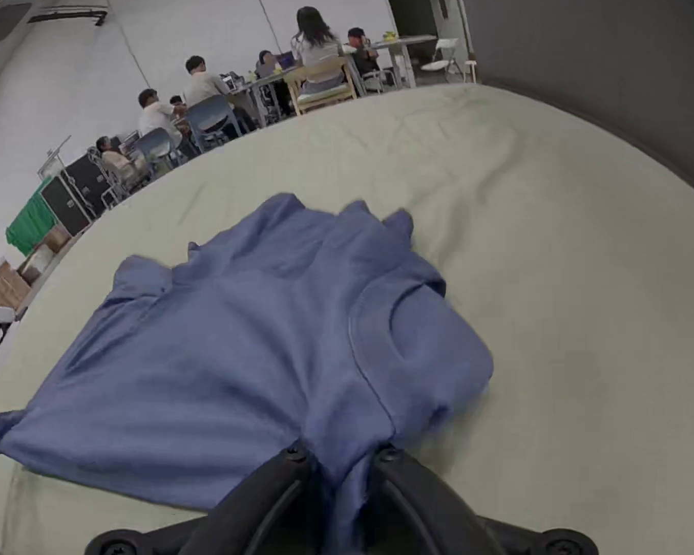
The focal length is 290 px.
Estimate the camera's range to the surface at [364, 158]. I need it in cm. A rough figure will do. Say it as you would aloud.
forty-seven centimetres
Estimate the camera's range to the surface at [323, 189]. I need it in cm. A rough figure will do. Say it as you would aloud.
forty-two centimetres
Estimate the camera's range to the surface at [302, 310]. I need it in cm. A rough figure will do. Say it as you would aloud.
seventeen centimetres
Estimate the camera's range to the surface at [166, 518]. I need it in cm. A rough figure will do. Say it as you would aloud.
thirteen centimetres
